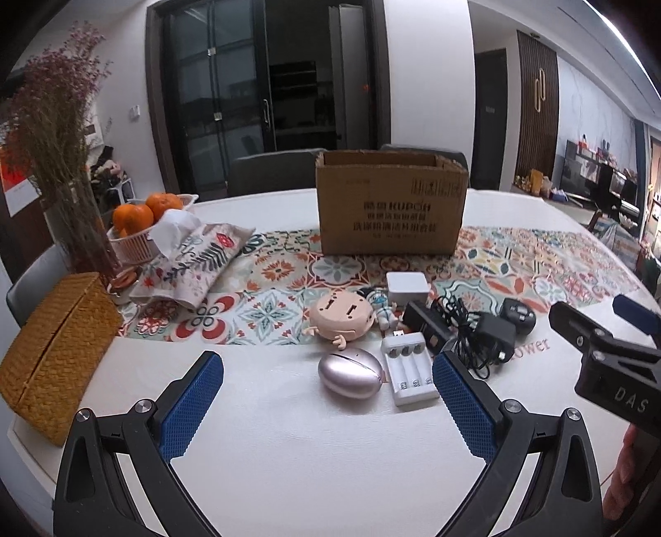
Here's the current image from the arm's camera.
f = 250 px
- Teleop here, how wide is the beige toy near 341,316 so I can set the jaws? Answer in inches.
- 2.5 in
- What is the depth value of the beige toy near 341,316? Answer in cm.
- 25.9 cm
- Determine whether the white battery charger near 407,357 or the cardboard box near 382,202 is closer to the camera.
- The white battery charger
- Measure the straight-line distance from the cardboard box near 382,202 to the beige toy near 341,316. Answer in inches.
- 7.2 in
